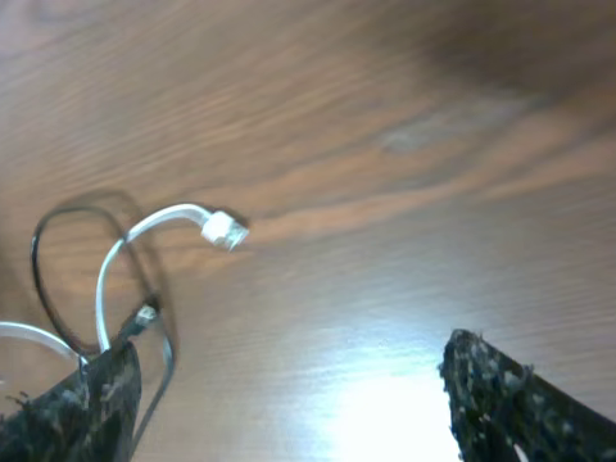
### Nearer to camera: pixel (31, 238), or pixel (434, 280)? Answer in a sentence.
It looks like pixel (434, 280) is nearer.

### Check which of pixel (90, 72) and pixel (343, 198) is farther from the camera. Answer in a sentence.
Pixel (90, 72) is more distant.

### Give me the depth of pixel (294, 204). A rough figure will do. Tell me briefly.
Somewhere near 26 centimeters.

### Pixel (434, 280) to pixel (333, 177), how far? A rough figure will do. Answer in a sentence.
My estimate is 8 centimeters.

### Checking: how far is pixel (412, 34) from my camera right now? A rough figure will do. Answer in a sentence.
The camera is 23 centimeters from pixel (412, 34).

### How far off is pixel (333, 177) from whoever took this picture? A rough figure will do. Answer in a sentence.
It's roughly 25 centimeters from the lens.

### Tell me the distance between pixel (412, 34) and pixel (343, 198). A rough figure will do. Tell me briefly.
Roughly 10 centimeters.

